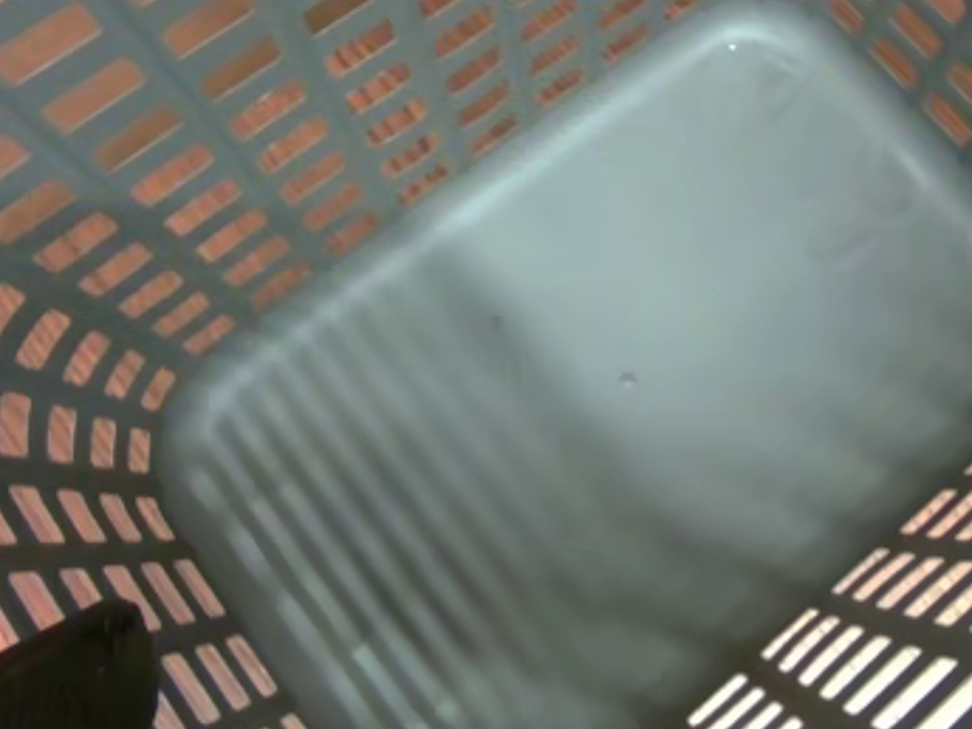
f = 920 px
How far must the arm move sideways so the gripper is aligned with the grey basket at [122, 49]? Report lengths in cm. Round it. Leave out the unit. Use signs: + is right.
-13
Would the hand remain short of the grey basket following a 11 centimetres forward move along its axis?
yes
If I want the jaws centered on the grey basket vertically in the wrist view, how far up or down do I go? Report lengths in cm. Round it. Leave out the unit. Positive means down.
-3
